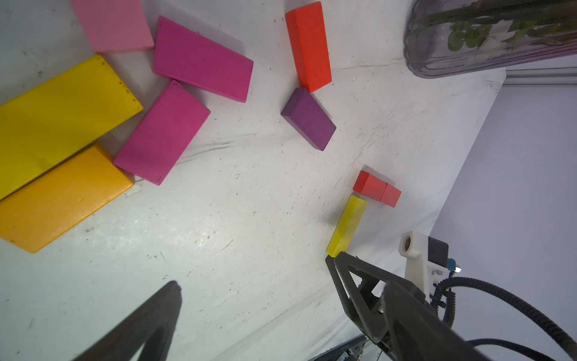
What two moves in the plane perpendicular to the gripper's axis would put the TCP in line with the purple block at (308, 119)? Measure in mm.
23 millimetres right; 48 millimetres up
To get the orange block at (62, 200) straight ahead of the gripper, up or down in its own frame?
up
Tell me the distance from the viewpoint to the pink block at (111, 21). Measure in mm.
about 101 millimetres
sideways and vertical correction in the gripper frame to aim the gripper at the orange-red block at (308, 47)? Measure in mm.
21 millimetres right; 103 millimetres up
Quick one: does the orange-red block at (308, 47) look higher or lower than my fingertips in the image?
higher
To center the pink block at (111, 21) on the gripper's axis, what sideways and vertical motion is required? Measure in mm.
87 millimetres left; 108 millimetres up
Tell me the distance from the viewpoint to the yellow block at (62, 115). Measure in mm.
about 102 millimetres
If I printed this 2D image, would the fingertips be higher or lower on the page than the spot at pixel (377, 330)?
higher
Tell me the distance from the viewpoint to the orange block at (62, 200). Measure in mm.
about 112 millimetres
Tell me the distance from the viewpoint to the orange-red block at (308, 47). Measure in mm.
about 168 millimetres
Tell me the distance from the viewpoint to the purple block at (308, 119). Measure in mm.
about 190 millimetres
